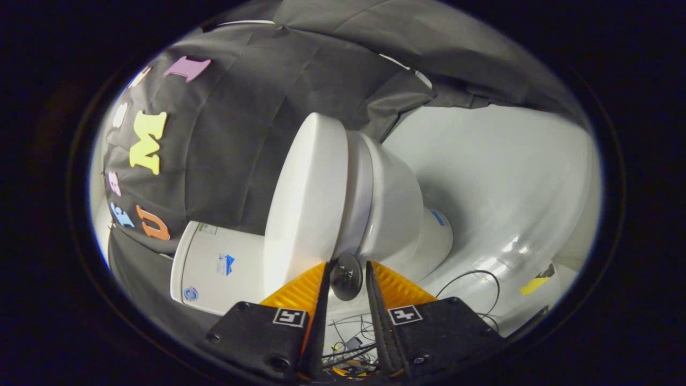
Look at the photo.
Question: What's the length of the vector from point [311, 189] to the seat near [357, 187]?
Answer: About 45mm.

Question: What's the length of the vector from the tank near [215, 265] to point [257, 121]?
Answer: About 745mm.

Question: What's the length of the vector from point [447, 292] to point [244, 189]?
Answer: About 1081mm.

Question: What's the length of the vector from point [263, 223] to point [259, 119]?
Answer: About 740mm.

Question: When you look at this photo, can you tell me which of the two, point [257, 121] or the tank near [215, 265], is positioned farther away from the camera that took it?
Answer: Point [257, 121].

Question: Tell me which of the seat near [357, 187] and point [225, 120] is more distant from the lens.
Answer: Point [225, 120].

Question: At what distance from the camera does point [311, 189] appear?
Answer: About 143mm.

